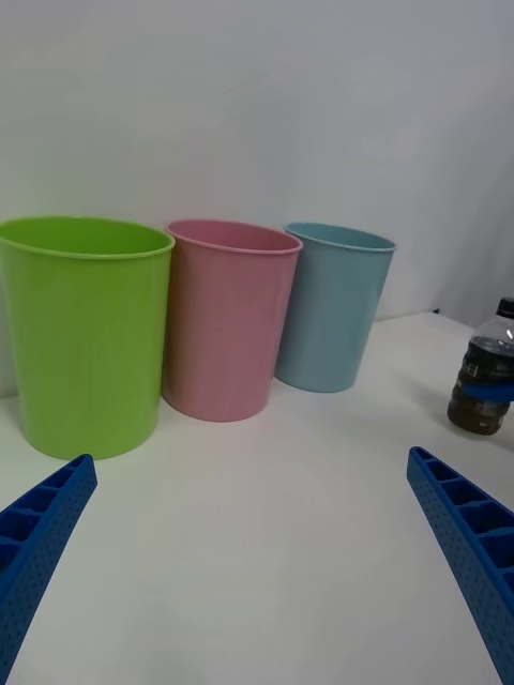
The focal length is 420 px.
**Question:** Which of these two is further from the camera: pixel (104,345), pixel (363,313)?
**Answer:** The more distant is pixel (363,313).

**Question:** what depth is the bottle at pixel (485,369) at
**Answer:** The depth is 21.3 inches.

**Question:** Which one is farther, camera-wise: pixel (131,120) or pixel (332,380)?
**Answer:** Pixel (332,380) is further.

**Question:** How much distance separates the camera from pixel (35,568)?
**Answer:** That's 4.1 inches.

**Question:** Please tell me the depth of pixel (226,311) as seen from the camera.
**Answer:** Around 18.1 inches.

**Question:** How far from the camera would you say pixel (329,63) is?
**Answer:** Depth: 23.5 inches.

